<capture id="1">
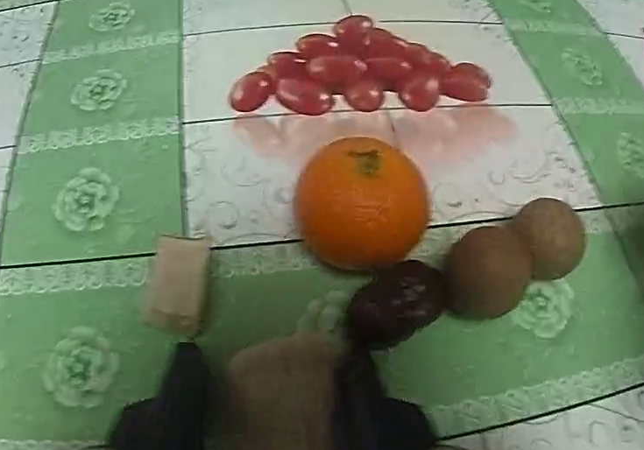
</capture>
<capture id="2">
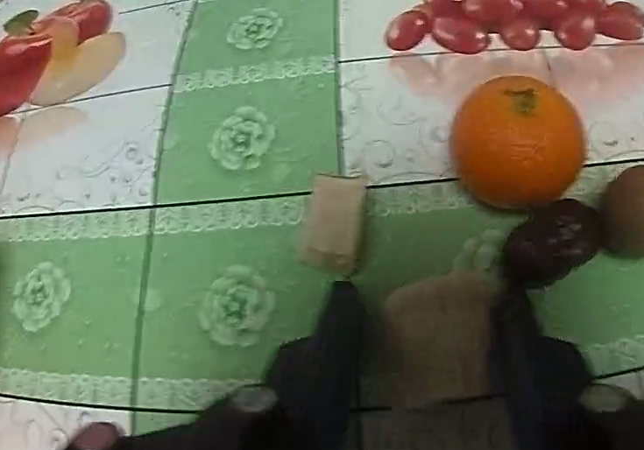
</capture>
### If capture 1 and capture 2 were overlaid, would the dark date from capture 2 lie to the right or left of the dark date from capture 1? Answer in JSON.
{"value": "right"}

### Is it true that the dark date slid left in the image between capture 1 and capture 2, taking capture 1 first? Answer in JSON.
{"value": "no"}

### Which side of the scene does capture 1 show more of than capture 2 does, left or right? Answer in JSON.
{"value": "right"}

